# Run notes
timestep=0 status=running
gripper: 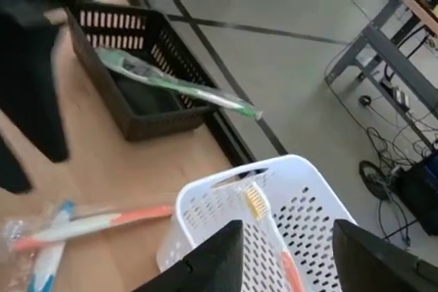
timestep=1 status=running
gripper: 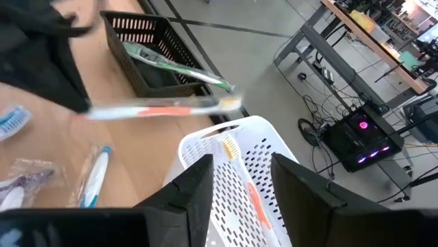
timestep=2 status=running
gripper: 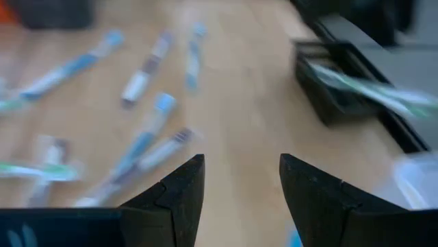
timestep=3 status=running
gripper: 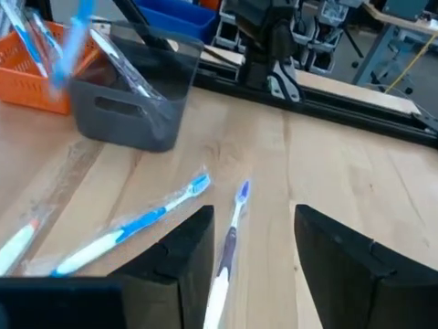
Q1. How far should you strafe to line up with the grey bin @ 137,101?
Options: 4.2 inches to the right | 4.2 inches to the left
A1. 4.2 inches to the left

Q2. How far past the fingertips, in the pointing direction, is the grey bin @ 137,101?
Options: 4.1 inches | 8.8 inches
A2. 8.8 inches

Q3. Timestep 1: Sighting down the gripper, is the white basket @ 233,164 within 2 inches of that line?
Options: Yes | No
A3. No

